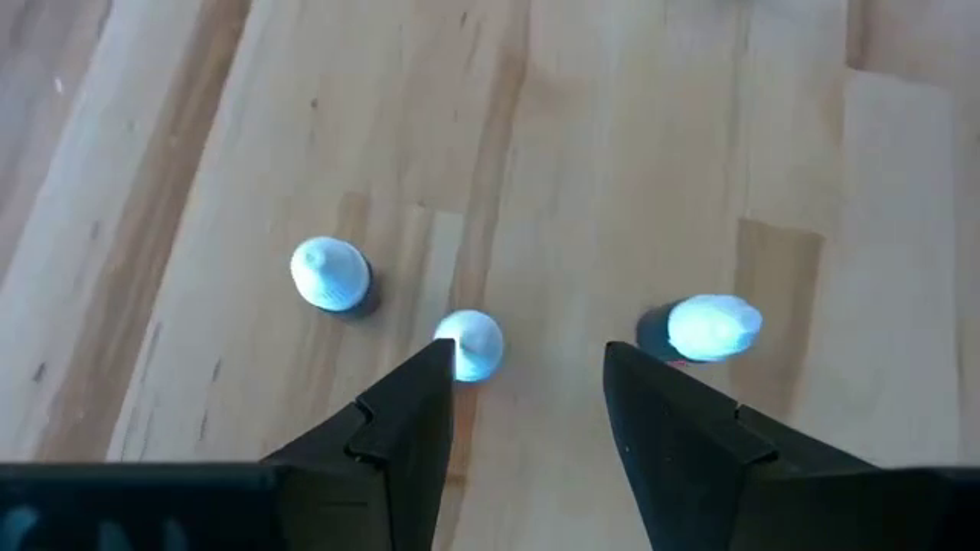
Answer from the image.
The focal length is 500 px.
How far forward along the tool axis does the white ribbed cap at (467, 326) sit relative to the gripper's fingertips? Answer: Around 3.6 cm forward.
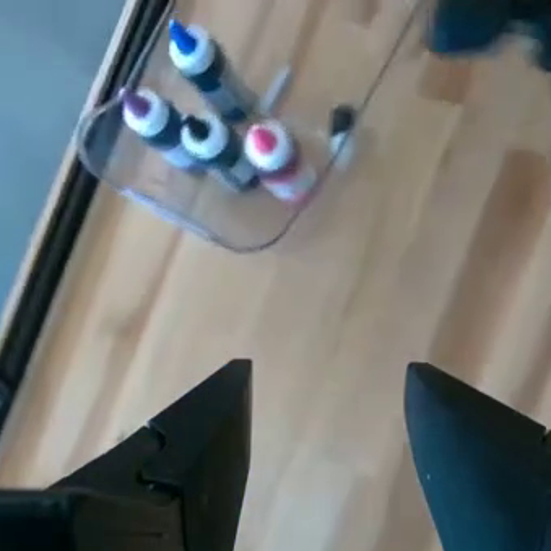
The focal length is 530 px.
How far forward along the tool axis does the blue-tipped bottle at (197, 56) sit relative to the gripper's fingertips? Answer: Around 29.3 cm forward.
